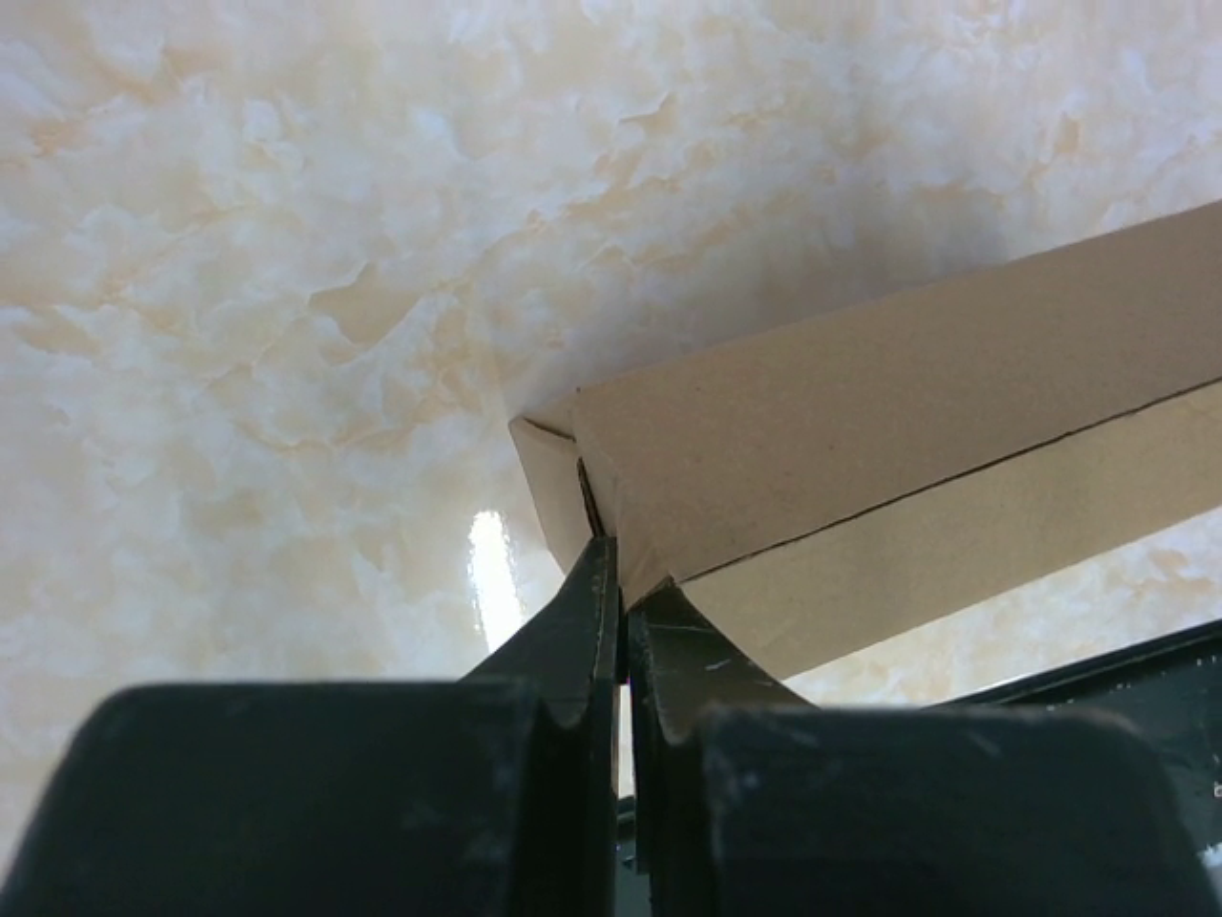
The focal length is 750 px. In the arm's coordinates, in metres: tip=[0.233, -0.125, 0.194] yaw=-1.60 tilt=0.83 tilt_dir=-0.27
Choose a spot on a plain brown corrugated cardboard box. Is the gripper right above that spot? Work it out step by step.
Plain brown corrugated cardboard box: pixel (846, 476)
Going straight down, the gripper lands at: (531, 478)
Error right in the image ≈ 0.046 m
Error up in the image ≈ 0.015 m
Image right, in the arm's axes = (cos(yaw), sin(yaw)) = (cos(-1.60), sin(-1.60)) = (-0.029, -1.000)
Image up, in the arm's axes = (-sin(yaw), cos(yaw)) = (1.000, -0.029)
Move = error right × image right + error up × image up = 0.046 × (-0.029, -1.000) + 0.015 × (1.000, -0.029) = (0.014, -0.046) m
Goal = tip + move = (0.233, -0.125) + (0.014, -0.046) = (0.247, -0.171) m
Distance to move = √(0.014² + (-0.046)²) = 0.048 m
Lined up (within 0.02 m)? 0.048 ≥ 0.02, so no
